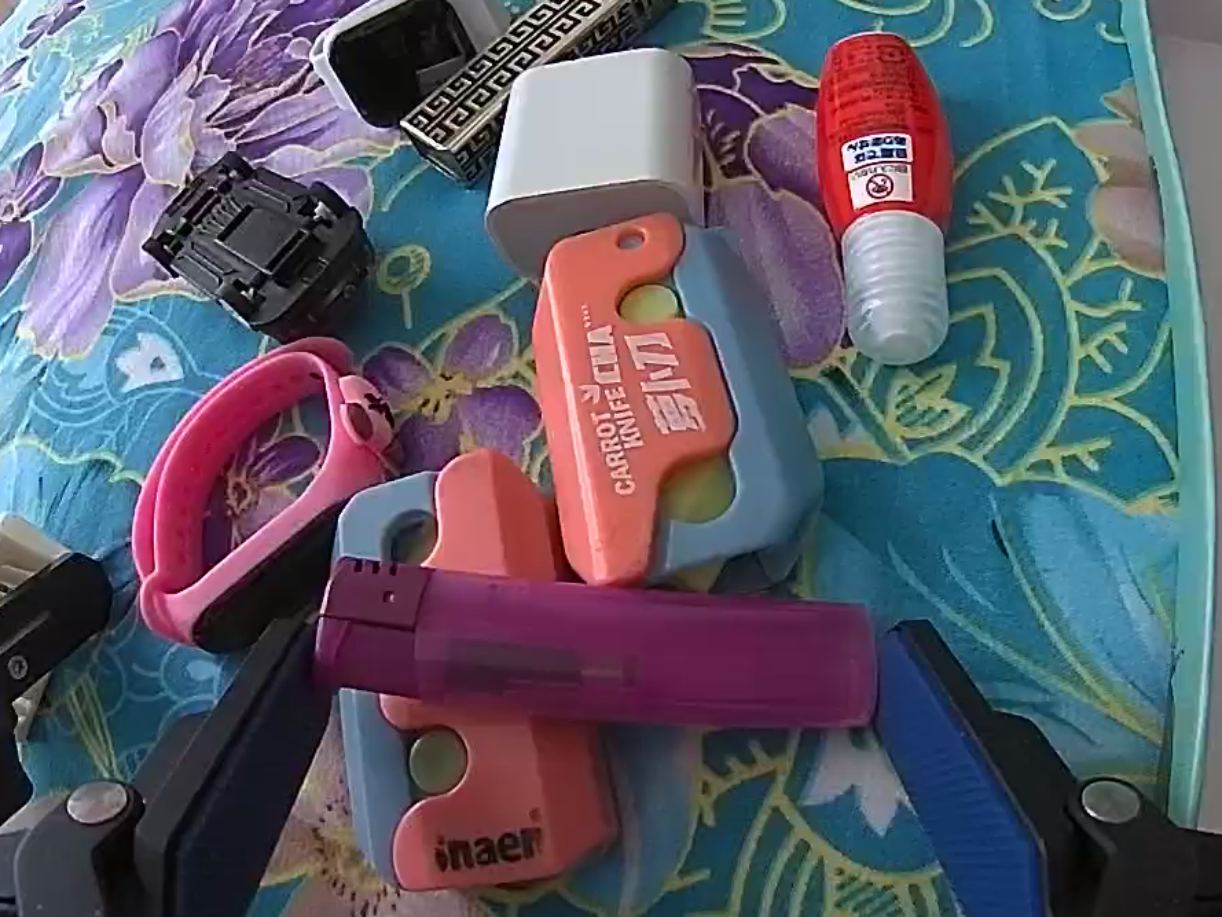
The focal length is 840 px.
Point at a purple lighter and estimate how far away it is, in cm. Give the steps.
Pixel: (418, 633)
Endpoints: (591, 720), (603, 587)
Span in the image = √((603 - 591)² + (720 - 587)²) = 134 px
Actual span ≈ 1.9 cm
Depth = focal length × actual span / span in the image = 840 × 1.9 / 134 = 11.9 cm
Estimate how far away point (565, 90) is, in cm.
17.2
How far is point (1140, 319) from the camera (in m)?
0.134
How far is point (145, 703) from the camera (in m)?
0.153
